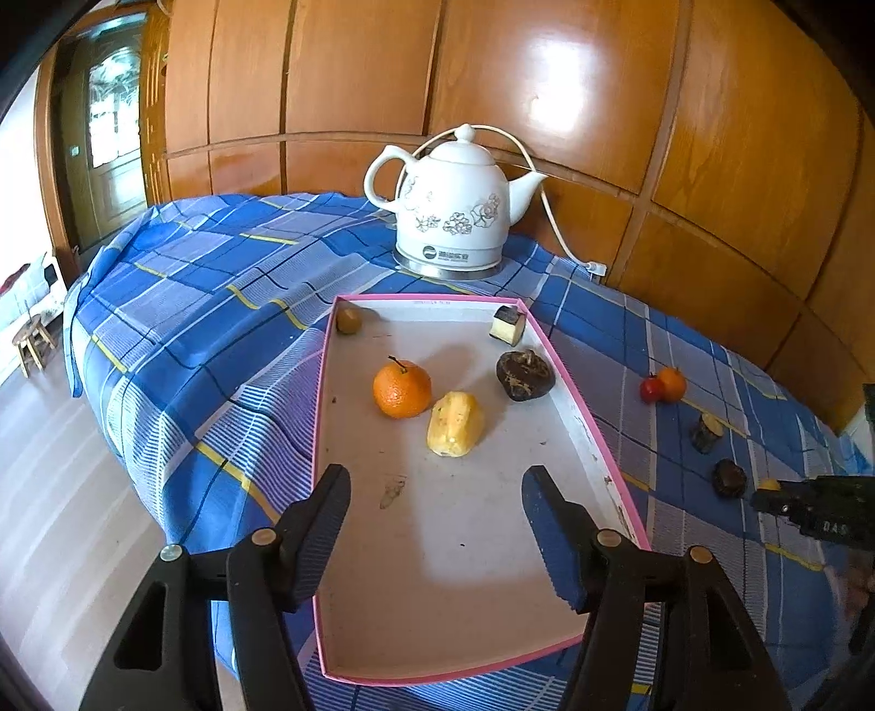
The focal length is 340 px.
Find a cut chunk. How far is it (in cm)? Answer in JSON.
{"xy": [509, 326], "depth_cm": 30.2}
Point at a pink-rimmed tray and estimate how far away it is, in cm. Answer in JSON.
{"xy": [323, 383], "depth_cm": 23.1}
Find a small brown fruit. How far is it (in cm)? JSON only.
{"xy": [349, 320], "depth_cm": 29.2}
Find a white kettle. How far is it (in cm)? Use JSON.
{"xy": [451, 219], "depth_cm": 35.9}
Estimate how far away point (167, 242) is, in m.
0.476
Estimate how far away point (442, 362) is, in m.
0.293
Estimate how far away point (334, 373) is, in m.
0.267
